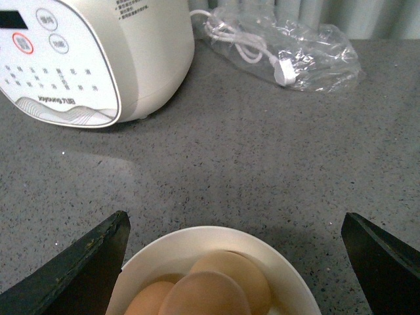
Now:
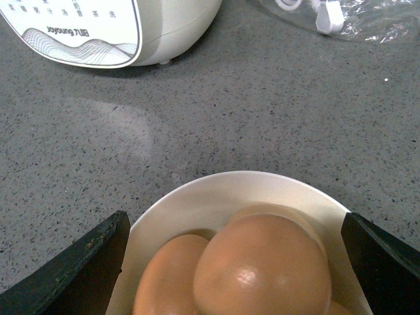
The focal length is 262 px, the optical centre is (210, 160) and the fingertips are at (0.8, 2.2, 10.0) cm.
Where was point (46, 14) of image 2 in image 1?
[38, 87]
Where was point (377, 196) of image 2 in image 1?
[321, 234]
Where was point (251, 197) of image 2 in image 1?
[211, 247]
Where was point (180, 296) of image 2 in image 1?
out of view
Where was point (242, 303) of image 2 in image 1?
out of view
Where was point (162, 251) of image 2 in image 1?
[137, 297]
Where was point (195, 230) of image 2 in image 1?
[166, 275]
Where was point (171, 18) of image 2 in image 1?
[146, 85]
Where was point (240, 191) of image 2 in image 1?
[203, 242]
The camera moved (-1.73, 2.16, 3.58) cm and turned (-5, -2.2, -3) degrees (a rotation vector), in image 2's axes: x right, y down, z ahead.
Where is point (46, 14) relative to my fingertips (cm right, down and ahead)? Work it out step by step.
In image 1: (38, 87)
Lens distortion: small
Without the rotation = (38, 87) rotated by (5, 2.2, 3) degrees = (52, 55)
Shift in y = 55 - 14 = 41 px
Pixels from centre = 55 - 160 = -105 px
Depth = (focal length * move down - pixels from centre * move ahead) / shift = (262 * 2.16 - (-105) * 3.58) / 41 = (565.92 - (-375.9)) / 41 = 941.82 / 41 = 23.0 cm
Right of the camera ≈ -14.6 cm
Down from the camera ≈ -13.1 cm
From the fingertips = (right, down, depth) - fingertips = (-14.6, -13.1, 23.0) - (0.8, 2.2, 10.0) = (-15.4, -15.3, 13.0) cm
Between the fingers? no
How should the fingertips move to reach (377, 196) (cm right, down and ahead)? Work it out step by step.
In image 1: (321, 234)
Lens distortion: small
Without the rotation = (321, 234) rotated by (5, 2.2, 3) degrees = (327, 217)
Shift in x = 327 - 377 = -50 px
Pixels from centre = 327 - 210 = 117 px
Depth = (focal length * move right - pixels from centre * move ahead) / shift = (262 * (-1.73) - 117 * 3.58) / (-50) = (-453.26 - 418.86) / (-50) = -872.12 / (-50) = 17.4 cm
Right of the camera = (x - centre x) * depth / focal length = (377 - 210) * 17.4 / 262 = 11.1 cm
Down from the camera = (y - centre y) * depth / focal length = (196 - 160) * 17.4 / 262 = 2.4 cm
From the fingertips = (right, down, depth) - fingertips = (11.1, 2.4, 17.4) - (0.8, 2.2, 10.0) = (10.3, 0.2, 7.4) cm
Between the fingers? no
